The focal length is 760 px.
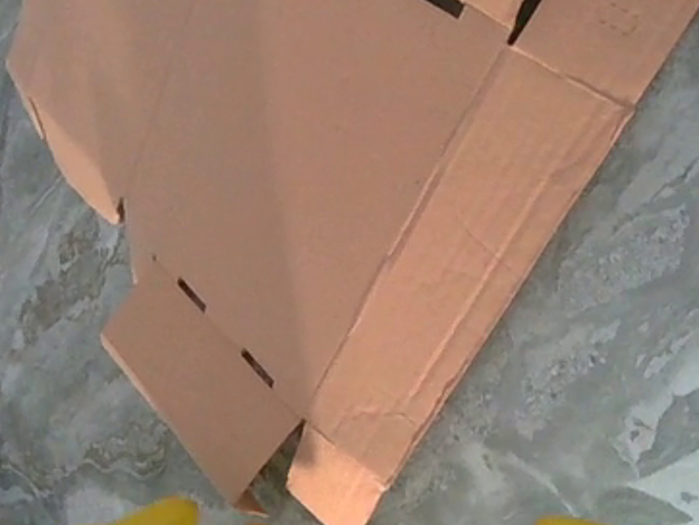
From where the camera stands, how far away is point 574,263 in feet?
0.711

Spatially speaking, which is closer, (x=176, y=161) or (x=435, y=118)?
(x=435, y=118)

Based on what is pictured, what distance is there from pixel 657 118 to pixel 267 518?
0.722 ft

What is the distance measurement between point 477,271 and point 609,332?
0.131 ft

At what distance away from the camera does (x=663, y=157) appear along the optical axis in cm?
19.8

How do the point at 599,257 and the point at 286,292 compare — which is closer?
the point at 599,257

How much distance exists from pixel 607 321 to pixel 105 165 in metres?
0.237

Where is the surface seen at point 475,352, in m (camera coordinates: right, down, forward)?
(0.038, 0.027, 0.231)

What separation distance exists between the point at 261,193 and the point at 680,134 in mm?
140

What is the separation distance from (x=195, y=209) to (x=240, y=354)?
0.200ft

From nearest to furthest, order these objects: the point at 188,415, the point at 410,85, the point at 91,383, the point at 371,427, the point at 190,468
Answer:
1. the point at 410,85
2. the point at 371,427
3. the point at 188,415
4. the point at 190,468
5. the point at 91,383

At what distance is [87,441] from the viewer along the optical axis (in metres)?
0.415

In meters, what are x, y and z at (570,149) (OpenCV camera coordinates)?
(0.059, -0.030, 0.204)

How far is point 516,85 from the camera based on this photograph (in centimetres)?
20.9

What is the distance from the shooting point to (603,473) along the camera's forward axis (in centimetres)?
21.6

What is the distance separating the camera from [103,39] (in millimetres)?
342

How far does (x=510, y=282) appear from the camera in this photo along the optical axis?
0.718 ft

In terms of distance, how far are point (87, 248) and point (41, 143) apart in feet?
0.246

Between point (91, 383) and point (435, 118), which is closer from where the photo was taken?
point (435, 118)

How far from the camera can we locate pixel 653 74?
0.192m

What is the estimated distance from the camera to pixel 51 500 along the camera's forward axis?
45.3cm

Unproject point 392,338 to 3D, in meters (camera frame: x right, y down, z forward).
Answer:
(0.014, 0.024, 0.242)

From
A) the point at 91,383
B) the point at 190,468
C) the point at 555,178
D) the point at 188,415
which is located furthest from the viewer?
the point at 91,383
